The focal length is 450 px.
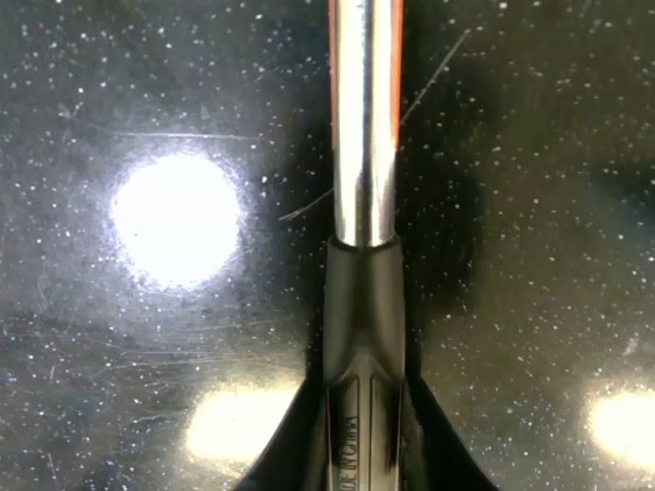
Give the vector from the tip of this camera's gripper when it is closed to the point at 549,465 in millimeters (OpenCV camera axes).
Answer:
(45, 22, 4)

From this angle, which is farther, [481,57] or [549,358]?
[549,358]

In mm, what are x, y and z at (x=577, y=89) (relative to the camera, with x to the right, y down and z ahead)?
(43, -27, 73)

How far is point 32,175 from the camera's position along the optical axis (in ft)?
0.275

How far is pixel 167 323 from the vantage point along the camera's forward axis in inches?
3.69

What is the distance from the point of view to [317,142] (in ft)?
0.257

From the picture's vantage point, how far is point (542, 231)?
8.2 cm

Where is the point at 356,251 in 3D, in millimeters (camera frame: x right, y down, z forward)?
(5, 1, 77)

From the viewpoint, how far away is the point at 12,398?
10.2cm

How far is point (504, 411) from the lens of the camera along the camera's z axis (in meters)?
0.098

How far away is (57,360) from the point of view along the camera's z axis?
0.098 metres

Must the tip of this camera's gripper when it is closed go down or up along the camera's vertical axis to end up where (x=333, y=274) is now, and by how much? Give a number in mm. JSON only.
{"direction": "up", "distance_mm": 26}

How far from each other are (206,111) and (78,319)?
51 mm

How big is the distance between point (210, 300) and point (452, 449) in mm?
53

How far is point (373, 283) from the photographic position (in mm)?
78

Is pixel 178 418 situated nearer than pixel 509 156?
No

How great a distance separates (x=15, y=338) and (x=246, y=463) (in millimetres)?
56

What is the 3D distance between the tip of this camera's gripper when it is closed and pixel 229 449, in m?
0.035

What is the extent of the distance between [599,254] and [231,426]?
87 mm

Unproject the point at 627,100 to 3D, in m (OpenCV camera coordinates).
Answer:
(0.051, -0.025, 0.073)

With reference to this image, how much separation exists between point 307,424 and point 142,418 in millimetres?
47

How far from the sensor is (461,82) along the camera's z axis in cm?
7.3

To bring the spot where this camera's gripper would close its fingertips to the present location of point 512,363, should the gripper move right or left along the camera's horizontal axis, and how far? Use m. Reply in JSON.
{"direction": "right", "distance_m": 0.032}
